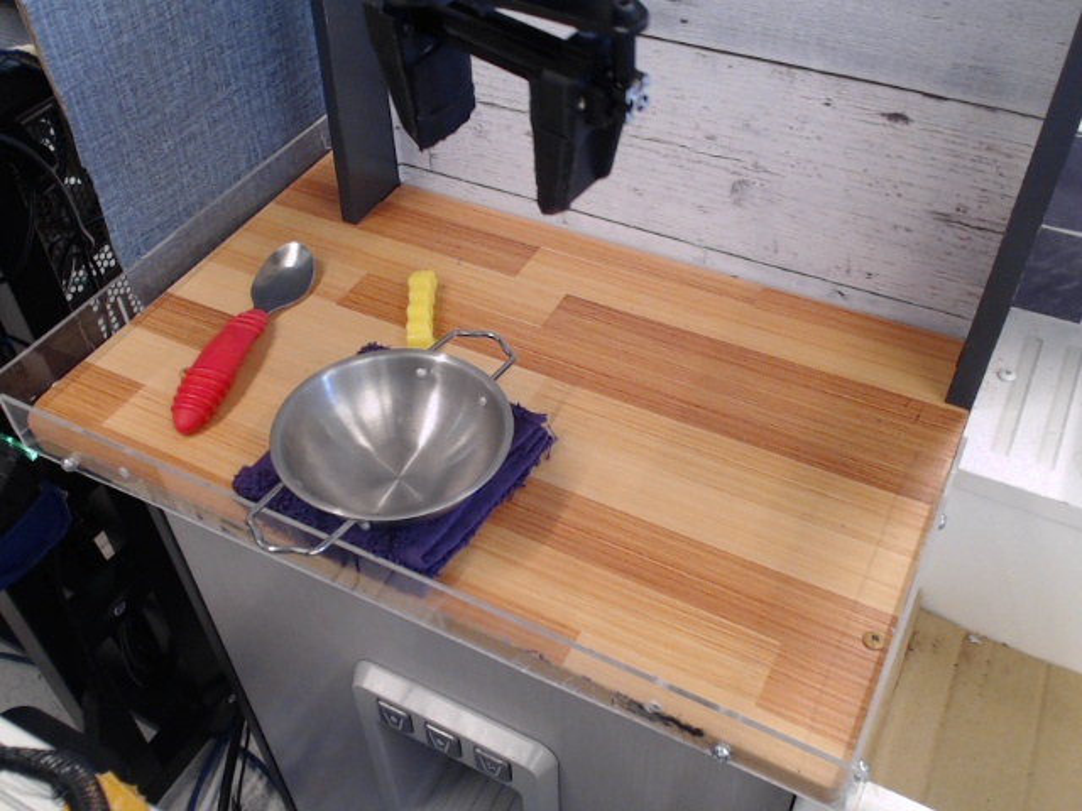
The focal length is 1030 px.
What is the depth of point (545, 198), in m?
0.302
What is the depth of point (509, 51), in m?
0.282
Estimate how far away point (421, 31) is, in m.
0.303
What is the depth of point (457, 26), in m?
0.290
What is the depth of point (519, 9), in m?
0.261
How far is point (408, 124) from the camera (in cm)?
32.6
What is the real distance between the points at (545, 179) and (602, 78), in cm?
3.8
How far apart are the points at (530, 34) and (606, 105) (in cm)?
3.3
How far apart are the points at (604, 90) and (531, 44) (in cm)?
2.7
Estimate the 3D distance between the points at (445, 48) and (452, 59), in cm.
0.4
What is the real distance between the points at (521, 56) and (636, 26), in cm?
4.2
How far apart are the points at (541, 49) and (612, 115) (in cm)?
2.8
